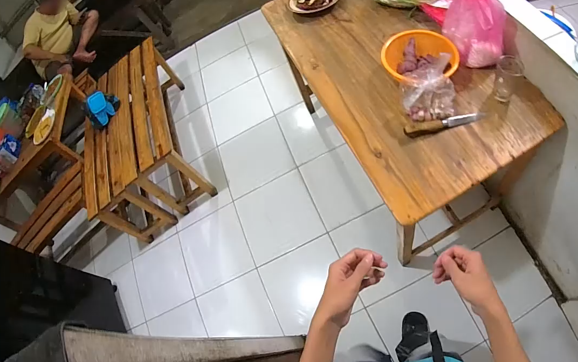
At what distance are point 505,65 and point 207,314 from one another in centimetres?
158.4

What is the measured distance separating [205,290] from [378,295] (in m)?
0.84

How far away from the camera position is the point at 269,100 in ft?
6.40

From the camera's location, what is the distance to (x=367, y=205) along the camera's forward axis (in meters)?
1.48

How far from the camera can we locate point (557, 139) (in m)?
0.75

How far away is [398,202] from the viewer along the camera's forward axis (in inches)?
29.47

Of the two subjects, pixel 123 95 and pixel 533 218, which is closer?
pixel 533 218

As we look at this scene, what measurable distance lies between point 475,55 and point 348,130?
44.5cm

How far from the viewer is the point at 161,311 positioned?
1557mm

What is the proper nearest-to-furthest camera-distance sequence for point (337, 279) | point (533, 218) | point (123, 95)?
point (337, 279) < point (533, 218) < point (123, 95)

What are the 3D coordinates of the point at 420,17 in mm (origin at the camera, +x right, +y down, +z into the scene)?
(420, -573, 977)

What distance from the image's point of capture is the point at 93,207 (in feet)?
4.49

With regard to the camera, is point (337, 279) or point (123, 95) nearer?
point (337, 279)

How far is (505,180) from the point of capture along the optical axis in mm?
1126

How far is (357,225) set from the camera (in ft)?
4.78

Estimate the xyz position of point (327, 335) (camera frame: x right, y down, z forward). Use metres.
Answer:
(0.049, 0.226, 0.447)

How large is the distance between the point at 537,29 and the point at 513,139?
33.6cm

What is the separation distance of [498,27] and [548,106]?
27.1 cm

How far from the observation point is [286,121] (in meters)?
1.86

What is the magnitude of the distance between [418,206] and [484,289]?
0.34 metres

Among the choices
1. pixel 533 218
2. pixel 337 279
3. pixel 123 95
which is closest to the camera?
pixel 337 279

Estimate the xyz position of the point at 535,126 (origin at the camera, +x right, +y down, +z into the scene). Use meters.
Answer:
(0.643, -0.157, 0.691)
